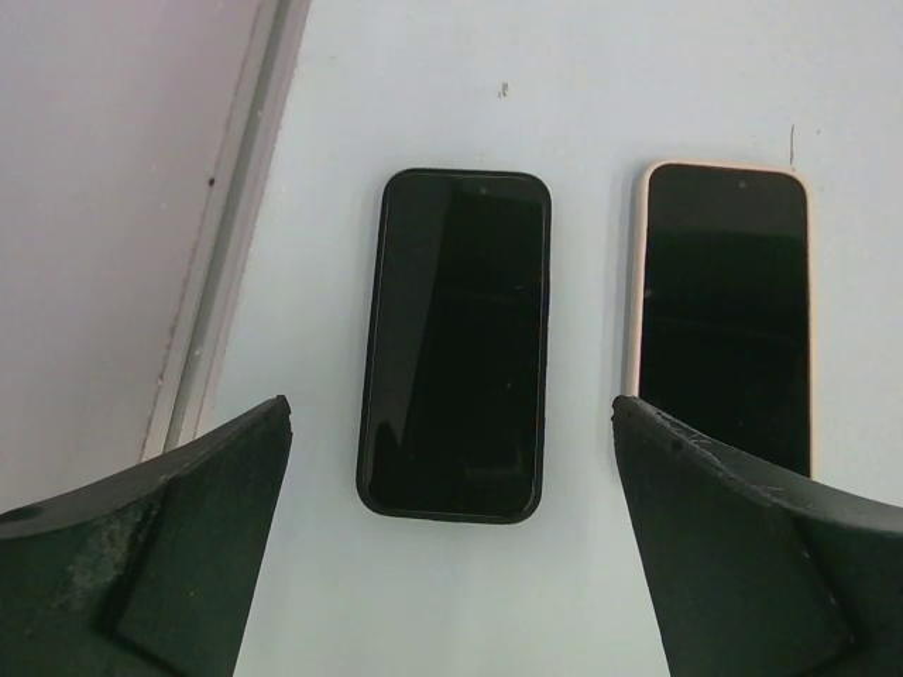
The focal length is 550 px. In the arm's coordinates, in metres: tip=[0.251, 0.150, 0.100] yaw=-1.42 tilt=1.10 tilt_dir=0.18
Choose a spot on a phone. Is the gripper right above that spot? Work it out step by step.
Phone: at (453, 416)
Going straight down, the gripper lands at: (462, 428)
Gap right in the picture ≈ -0.003 m
Gap up in the picture ≈ 0.005 m
Picture right, in the arm's axes = (cos(yaw), sin(yaw)) = (cos(-1.42), sin(-1.42)) = (0.150, -0.989)
Picture up, in the arm's axes = (-sin(yaw), cos(yaw)) = (0.989, 0.150)
Move = gap right × picture right + gap up × picture up = -0.003 × (0.150, -0.989) + 0.005 × (0.989, 0.150) = (0.004, 0.004) m
Target = tip + move = (0.251, 0.150) + (0.004, 0.004) = (0.255, 0.154) m
Distance to move = √(0.004² + 0.004²) = 0.006 m
Lined up (within 0.02 m)? 0.006 < 0.02, so yes
